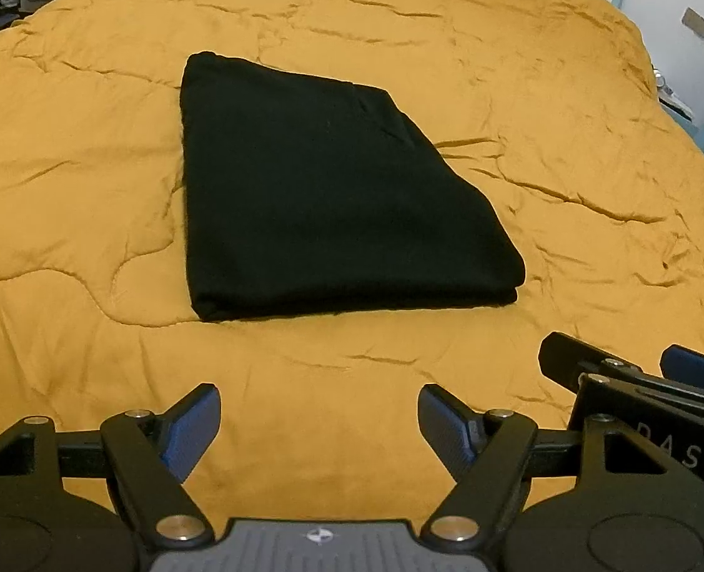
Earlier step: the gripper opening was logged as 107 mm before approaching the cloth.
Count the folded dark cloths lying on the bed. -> Just one
What's the camera depth reading for point column 633, row 20? -> The camera is 166.2 cm from point column 633, row 20.
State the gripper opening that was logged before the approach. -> 107 mm
Is point column 686, row 147 more in the foreground than the yellow quilt near column 4, row 190? -> No.
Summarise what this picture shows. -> A folded black cloth lies on a rumpled yellow quilt, with the open jaws of a gripper in the foreground and part of another gripper at the right.
So how far away from us is point column 317, row 145 in this picture? -> 45.0 cm.
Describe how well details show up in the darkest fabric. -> The dark fabric is so black that little of its texture or folds can be seen.
